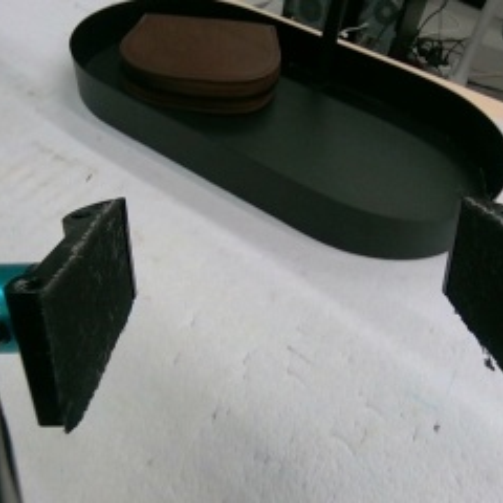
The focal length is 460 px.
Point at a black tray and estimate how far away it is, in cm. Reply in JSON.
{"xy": [359, 158], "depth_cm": 28.9}
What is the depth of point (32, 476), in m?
0.150
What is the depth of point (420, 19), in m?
1.671
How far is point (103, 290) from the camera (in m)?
0.100
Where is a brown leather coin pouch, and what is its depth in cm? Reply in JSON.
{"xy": [200, 61], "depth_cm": 29.3}
